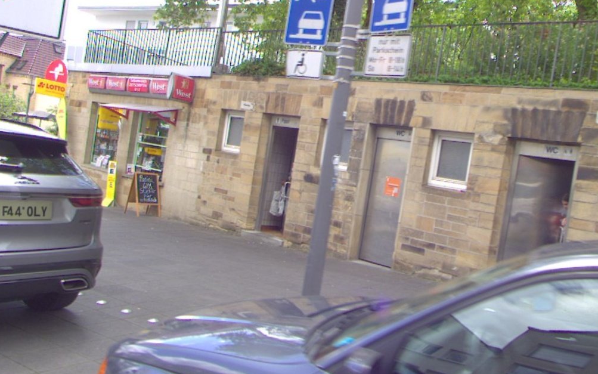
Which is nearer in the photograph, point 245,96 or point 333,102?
point 333,102

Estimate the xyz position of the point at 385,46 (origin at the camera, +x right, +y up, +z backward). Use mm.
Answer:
(659, 1018, -4399)

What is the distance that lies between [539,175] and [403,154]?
2374 mm

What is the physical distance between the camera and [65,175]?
4666 millimetres

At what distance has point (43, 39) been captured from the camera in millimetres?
8501

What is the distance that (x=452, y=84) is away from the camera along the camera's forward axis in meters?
9.45

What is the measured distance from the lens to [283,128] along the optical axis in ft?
42.1

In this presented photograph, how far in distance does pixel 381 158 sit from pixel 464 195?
77.7 inches

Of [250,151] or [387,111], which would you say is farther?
[250,151]

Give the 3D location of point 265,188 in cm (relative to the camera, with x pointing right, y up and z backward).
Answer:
(-67, -3, -1227)

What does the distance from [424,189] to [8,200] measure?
21.1ft

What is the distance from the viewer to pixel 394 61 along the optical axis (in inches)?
170

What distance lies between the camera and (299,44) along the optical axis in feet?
16.1

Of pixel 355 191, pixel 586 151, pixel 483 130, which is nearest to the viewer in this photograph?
pixel 586 151

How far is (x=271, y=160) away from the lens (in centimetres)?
1257

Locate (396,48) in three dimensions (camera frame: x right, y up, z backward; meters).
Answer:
(0.73, 0.98, -4.32)

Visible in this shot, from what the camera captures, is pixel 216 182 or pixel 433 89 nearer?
pixel 433 89

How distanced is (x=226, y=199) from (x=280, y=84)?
2.64 metres

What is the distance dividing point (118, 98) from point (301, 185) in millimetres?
7032

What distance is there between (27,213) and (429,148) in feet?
21.3

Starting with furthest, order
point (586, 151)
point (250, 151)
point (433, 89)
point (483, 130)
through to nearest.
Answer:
1. point (250, 151)
2. point (433, 89)
3. point (483, 130)
4. point (586, 151)

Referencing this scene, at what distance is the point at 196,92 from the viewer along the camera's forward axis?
13.7m

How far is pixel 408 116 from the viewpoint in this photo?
9.64m
